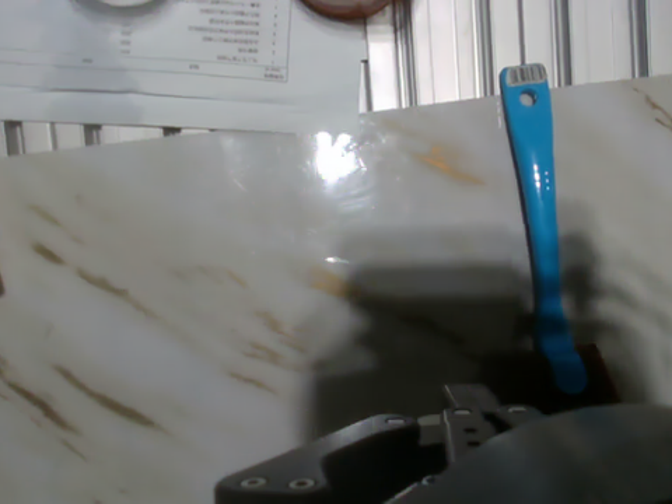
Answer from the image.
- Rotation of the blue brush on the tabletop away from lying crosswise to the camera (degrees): 82
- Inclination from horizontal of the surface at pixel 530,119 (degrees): 2
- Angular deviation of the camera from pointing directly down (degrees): 4
